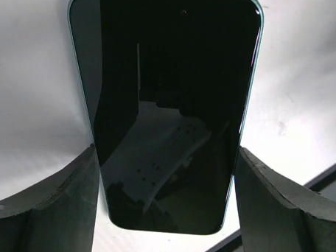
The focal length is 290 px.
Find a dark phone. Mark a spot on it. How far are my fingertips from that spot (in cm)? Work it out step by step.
Where the fingertips would meet: at (169, 153), depth: about 14.9 cm
Dark phone: at (167, 86), depth: about 11.6 cm
Ahead = object depth - fingertip depth = 11.6 - 14.9 = -3.3 cm
Right of the fingertips: about 0.0 cm
Down from the fingertips: about -3.1 cm
Distance = sqrt(ahead^2 + right^2 + down^2) = sqrt((-3.3)^2 + 0.0^2 + (-3.1)^2) = 4.5 cm
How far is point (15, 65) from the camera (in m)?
0.109
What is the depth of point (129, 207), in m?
0.163
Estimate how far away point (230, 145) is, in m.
0.135
